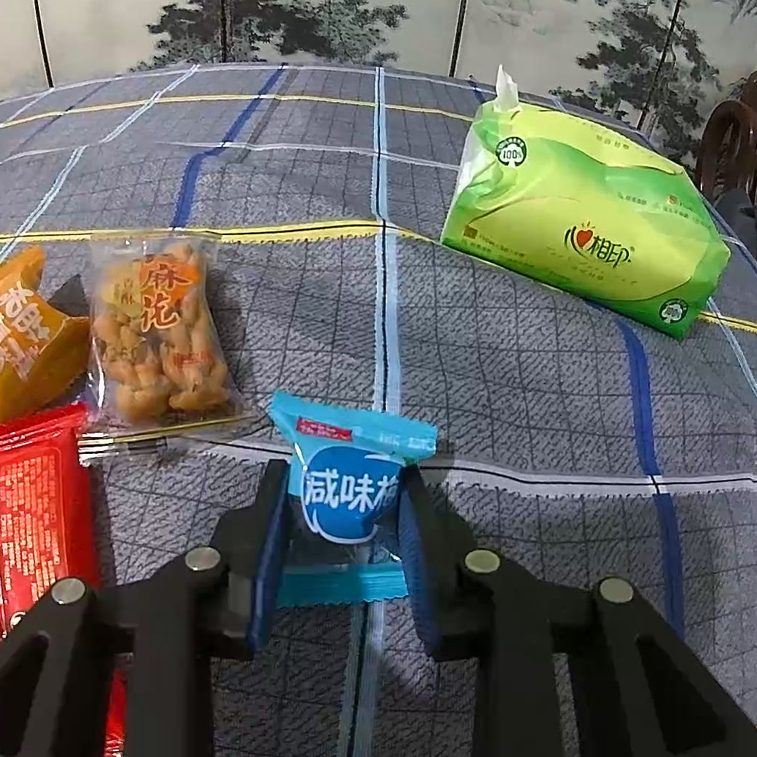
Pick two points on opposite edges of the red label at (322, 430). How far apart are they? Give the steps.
Physical size ≈ 1.4 cm
Endpoints: (297, 424), (351, 438)
Apparent size = √((351 − 297)² + (438 − 424)²) = 56 px
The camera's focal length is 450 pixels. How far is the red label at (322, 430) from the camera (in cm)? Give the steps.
Distance = focal length × physical size ÷ apparent size = 450 × 1.4 ÷ 56 = 11.2 cm
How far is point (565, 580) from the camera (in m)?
0.11
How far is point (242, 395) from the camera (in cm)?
14.6
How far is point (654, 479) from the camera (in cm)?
13.0
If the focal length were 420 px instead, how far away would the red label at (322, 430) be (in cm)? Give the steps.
Distance = focal length × physical size ÷ apparent size = 420 × 1.4 ÷ 56 = 10.5 cm
